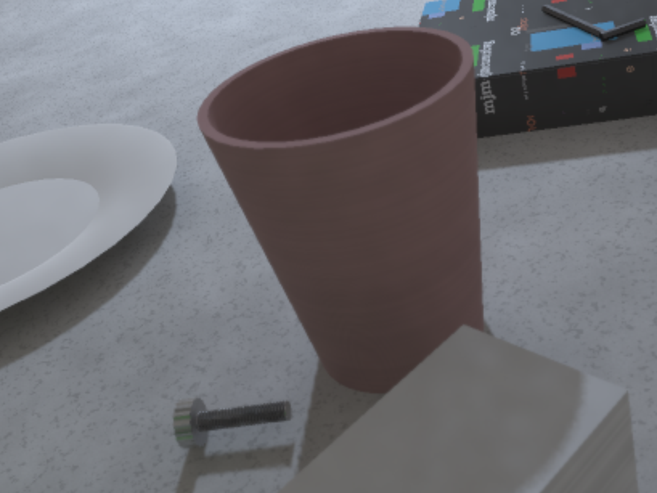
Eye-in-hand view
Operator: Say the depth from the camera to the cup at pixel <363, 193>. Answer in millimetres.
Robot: That's 213 mm.
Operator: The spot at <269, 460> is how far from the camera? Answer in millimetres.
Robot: Depth: 250 mm.
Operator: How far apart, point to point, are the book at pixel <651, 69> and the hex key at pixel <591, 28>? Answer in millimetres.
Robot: Estimated: 38 mm.
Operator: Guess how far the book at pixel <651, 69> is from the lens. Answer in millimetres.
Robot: It's about 351 mm away.
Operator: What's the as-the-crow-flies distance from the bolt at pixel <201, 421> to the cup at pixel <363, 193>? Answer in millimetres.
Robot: My estimate is 90 mm.
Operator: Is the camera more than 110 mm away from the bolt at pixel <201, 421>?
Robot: Yes.
